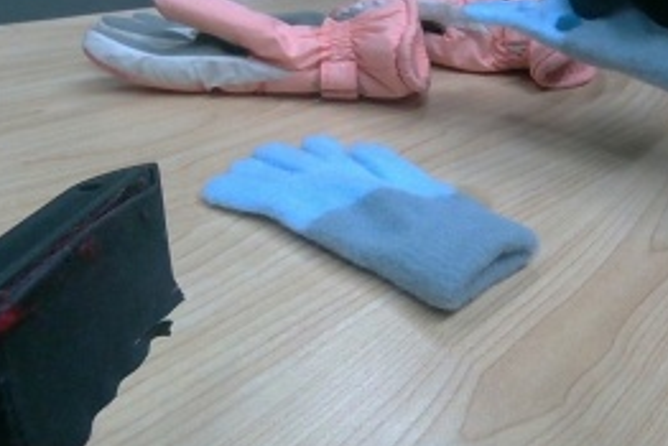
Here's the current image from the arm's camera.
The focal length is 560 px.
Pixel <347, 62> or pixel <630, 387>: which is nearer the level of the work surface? pixel <630, 387>
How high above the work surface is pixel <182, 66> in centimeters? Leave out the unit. 1.9
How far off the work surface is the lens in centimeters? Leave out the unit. 13.3
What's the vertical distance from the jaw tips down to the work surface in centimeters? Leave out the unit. 7.2
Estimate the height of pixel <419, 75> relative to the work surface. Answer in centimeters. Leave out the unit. 2.3
